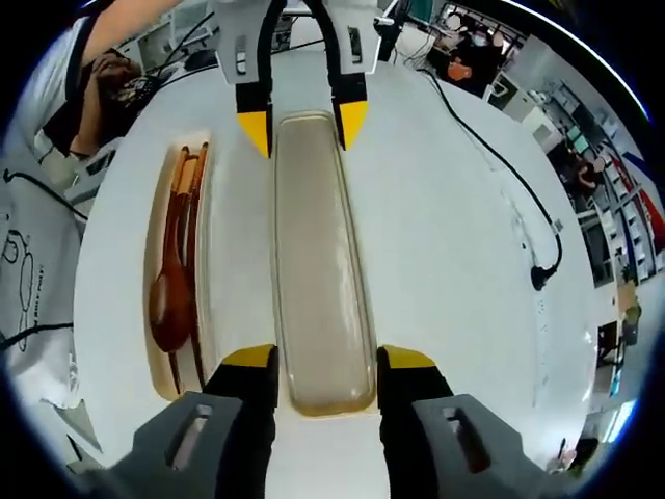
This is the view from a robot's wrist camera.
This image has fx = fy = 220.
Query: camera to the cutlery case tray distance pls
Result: around 4.1 in
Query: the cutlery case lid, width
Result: around 2.1 in
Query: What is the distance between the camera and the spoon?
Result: around 4.8 in
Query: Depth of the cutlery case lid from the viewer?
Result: around 5.3 in
